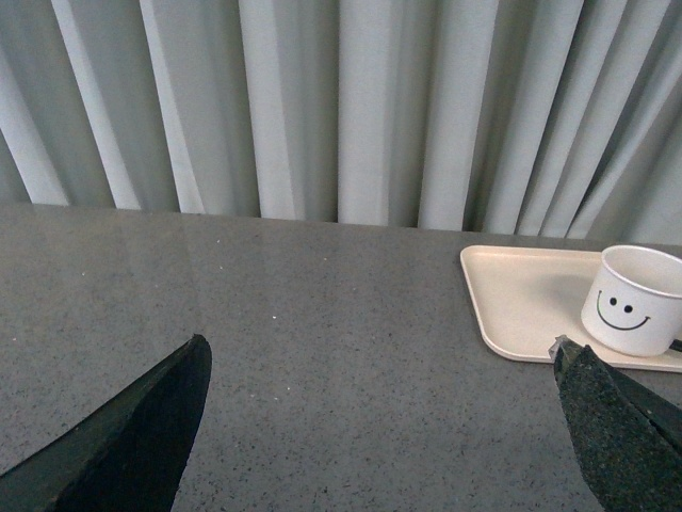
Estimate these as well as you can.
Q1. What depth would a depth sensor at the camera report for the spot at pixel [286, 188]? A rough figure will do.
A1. approx. 665 millimeters

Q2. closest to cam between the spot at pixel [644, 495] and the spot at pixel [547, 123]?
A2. the spot at pixel [644, 495]

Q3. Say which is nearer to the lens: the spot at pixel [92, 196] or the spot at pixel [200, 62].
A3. the spot at pixel [200, 62]

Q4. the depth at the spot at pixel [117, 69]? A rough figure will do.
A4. approx. 595 millimeters

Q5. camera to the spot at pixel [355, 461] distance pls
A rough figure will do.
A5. approx. 329 millimeters

